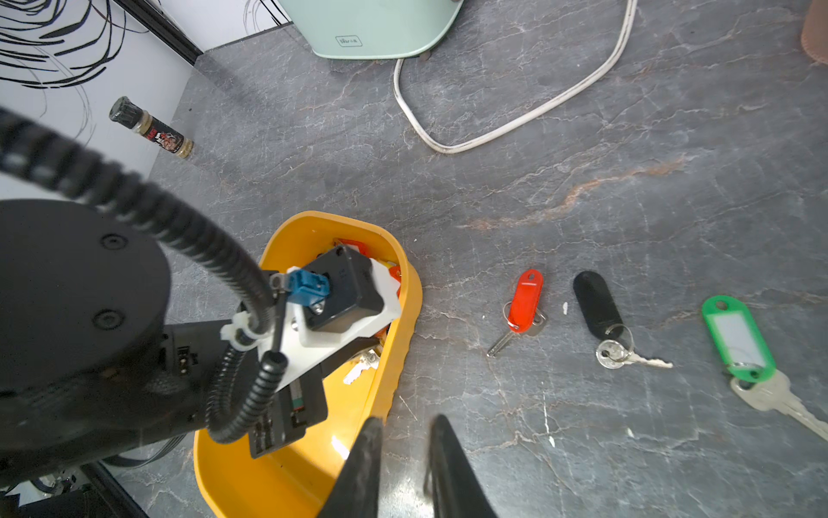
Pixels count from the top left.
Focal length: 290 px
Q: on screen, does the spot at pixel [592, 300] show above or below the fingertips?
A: Above.
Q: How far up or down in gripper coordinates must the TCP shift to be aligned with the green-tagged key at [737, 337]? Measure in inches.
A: 1.3 in down.
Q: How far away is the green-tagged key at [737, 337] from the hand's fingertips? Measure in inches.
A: 8.8 in.
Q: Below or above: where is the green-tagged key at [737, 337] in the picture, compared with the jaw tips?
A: Above.
